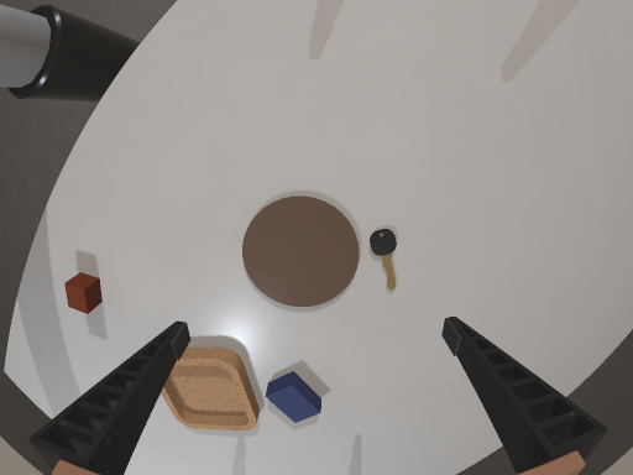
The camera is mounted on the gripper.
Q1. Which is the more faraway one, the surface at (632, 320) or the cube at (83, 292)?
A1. The surface at (632, 320).

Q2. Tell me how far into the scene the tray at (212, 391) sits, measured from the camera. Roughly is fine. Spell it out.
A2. Twenty-eight centimetres.

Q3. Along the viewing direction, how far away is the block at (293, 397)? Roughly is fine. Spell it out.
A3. Twenty-six centimetres.

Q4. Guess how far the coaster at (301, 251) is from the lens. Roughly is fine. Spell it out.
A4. Twenty-three centimetres.

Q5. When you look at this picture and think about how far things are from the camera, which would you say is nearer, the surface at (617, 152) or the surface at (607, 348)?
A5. The surface at (617, 152).

